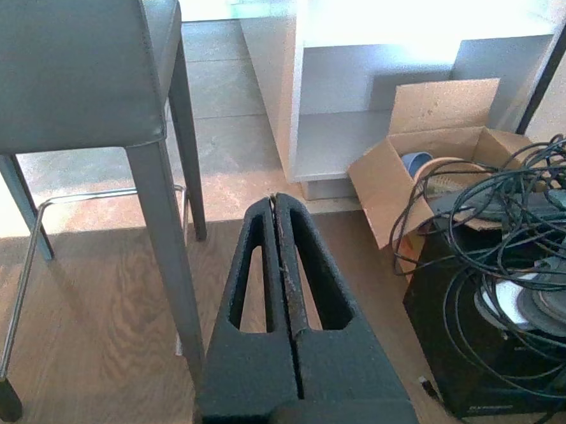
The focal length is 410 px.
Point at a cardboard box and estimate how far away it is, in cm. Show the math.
Pixel: (437, 127)
Edges: (356, 190), (495, 94)
Apparent size = √((495 - 356)² + (190 - 94)²) = 169 px
Physical size ≈ 36.7 cm
Depth = focal length × physical size / apparent size = 410 × 36.7 / 169 = 89.0 cm
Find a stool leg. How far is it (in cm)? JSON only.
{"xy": [148, 159], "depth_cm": 41.7}
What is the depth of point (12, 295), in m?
0.922
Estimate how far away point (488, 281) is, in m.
0.555
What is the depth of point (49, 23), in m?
0.319
